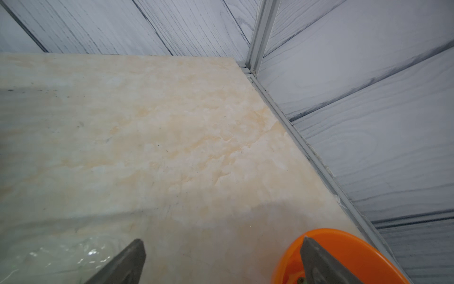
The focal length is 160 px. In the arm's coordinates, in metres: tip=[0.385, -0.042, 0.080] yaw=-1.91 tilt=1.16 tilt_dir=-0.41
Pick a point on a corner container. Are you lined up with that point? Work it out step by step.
Corner container: at (49, 260)
Going straight down, the gripper lands at: (214, 255)
Error right in the picture ≈ -0.124 m
Error up in the picture ≈ -0.008 m
Picture right, in the arm's axes = (cos(yaw), sin(yaw)) = (cos(-1.91), sin(-1.91)) = (-0.333, -0.943)
Picture up, in the arm's axes = (-sin(yaw), cos(yaw)) = (0.943, -0.333)
Move = error right × picture right + error up × picture up = -0.124 × (-0.333, -0.943) + (-0.008) × (0.943, -0.333) = (0.034, 0.120) m
Target = tip + move = (0.385, -0.042) + (0.034, 0.120) = (0.419, 0.078) m
Length of the move = √(0.034² + 0.120²) = 0.125 m
Lined up (within 0.02 m)? 0.125 ≥ 0.02, so no
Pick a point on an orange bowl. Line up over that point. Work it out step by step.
Orange bowl: at (344, 258)
Going straight down, the gripper lands at: (214, 255)
Error right in the picture ≈ 0.101 m
Error up in the picture ≈ -0.003 m
Picture right, in the arm's axes = (cos(yaw), sin(yaw)) = (cos(-1.91), sin(-1.91)) = (-0.333, -0.943)
Picture up, in the arm's axes = (-sin(yaw), cos(yaw)) = (0.943, -0.333)
Move = error right × picture right + error up × picture up = 0.101 × (-0.333, -0.943) + (-0.003) × (0.943, -0.333) = (-0.036, -0.094) m
Target = tip + move = (0.385, -0.042) + (-0.036, -0.094) = (0.349, -0.136) m
Length of the move = √((-0.036)² + (-0.094)²) = 0.101 m
Lined up to begin with (within 0.02 m)? 0.101 ≥ 0.02, so no
